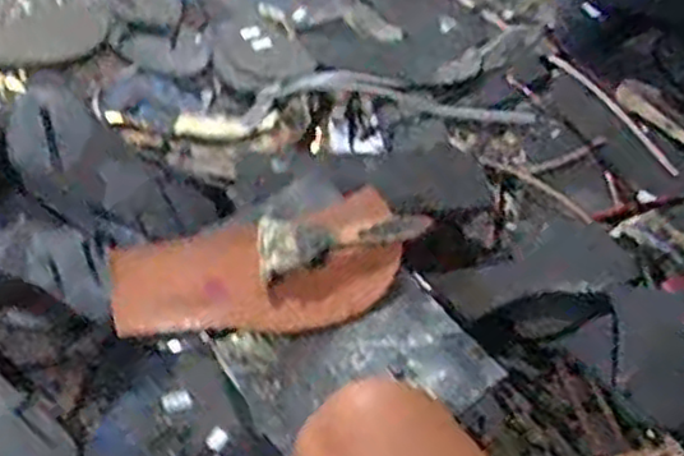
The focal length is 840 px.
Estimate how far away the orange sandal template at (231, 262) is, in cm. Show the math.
Edges: (112, 320), (402, 245)
Physical size ≈ 25.1 cm
Apparent size = √((402 - 112)² + (320 - 245)²) = 300 px
Distance = focal length × physical size / apparent size = 840 × 25.1 / 300 = 70.3 cm
